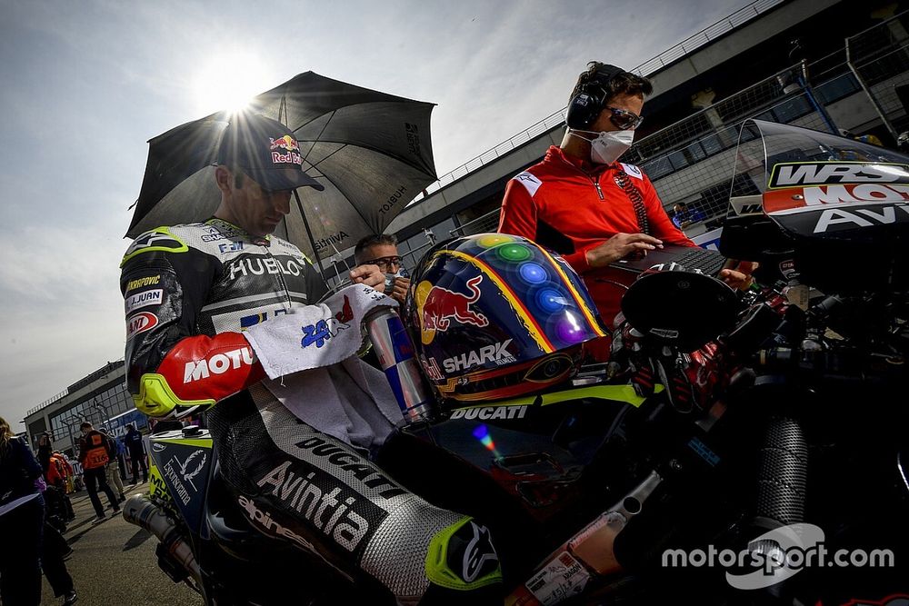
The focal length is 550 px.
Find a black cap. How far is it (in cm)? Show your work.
Location: (264, 153)
Edge pixels: (227, 126), (321, 190)
Span in pixels = sqrt((321 - 227)^2 + (190 - 126)^2) = 114 px
True span: about 25.2 cm
Depth = focal length * true span / span in pixels = 550 * 25.2 / 114 = 121.6 cm
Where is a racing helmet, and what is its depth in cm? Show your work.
Location: (497, 317)
Edge pixels: (406, 308), (604, 328)
Span in pixels = sqrt((604 - 406)^2 + (328 - 308)^2) = 199 px
True span: about 31.0 cm
Depth = focal length * true span / span in pixels = 550 * 31.0 / 199 = 85.7 cm
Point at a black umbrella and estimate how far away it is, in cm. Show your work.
Location: (331, 151)
Edge pixels: (143, 183), (429, 148)
Span in pixels = sqrt((429 - 143)^2 + (183 - 148)^2) = 288 px
True span: about 111.9 cm
Depth = focal length * true span / span in pixels = 550 * 111.9 / 288 = 213.7 cm
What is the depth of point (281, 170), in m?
1.218
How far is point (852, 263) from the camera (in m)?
0.702
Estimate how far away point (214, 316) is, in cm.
109.1
